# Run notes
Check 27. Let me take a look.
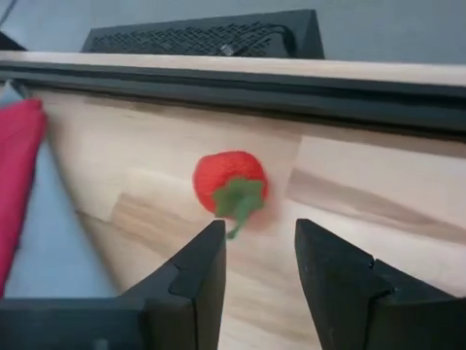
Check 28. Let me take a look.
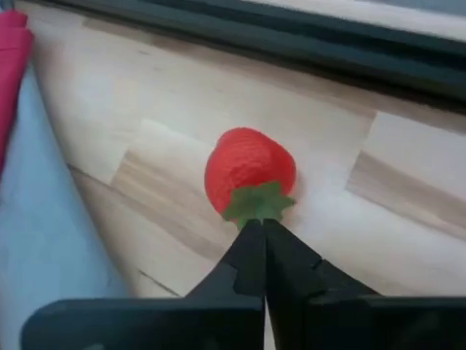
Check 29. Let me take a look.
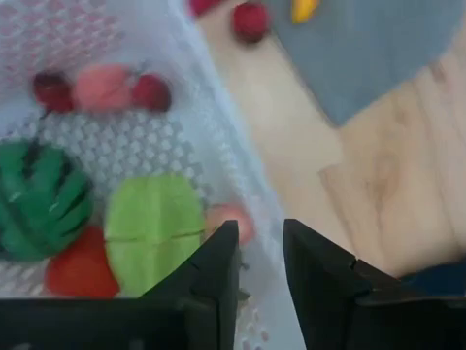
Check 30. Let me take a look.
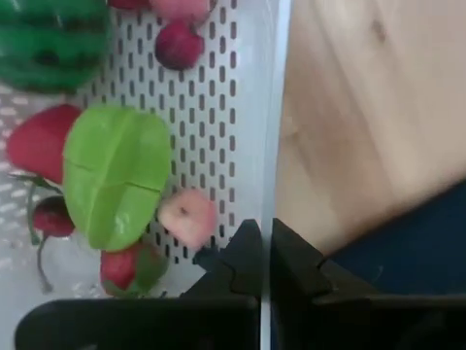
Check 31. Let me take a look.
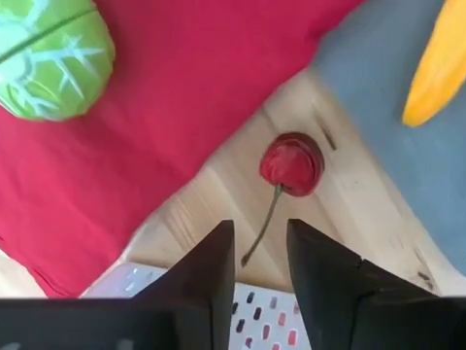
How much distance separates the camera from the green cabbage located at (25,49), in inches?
3.7
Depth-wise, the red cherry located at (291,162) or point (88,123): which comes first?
red cherry located at (291,162)
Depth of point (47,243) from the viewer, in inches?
7.2
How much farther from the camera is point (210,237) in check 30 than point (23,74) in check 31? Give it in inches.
3.7
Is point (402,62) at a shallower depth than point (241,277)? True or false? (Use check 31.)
true
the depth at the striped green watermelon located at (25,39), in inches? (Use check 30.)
5.0
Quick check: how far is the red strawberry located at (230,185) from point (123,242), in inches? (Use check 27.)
3.9
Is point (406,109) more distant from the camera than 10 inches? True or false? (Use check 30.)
false
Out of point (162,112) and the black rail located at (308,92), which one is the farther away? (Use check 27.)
point (162,112)
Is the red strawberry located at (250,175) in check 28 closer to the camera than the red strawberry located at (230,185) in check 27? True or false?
true
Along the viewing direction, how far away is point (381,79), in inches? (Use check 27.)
6.5
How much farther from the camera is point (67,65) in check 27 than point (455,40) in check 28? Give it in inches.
6.1
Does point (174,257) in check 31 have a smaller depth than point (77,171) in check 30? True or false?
false
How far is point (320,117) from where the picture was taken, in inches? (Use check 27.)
7.1
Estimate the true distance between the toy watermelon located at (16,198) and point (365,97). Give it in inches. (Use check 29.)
8.0
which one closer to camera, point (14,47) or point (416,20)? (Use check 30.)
point (14,47)
